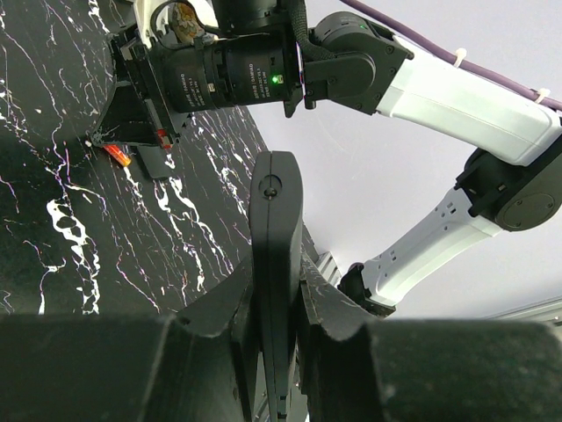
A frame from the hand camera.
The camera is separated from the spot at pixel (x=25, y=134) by 29cm.
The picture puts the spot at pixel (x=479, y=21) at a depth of 69cm.
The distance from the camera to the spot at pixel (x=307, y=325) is 8cm.
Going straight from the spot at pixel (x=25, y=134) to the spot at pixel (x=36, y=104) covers 4cm.
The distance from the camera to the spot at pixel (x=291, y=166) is 9cm.
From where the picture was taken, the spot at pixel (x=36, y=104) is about 31cm away.
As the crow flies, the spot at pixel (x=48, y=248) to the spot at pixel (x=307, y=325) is 26cm.
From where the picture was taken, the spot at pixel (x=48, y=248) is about 26cm away.
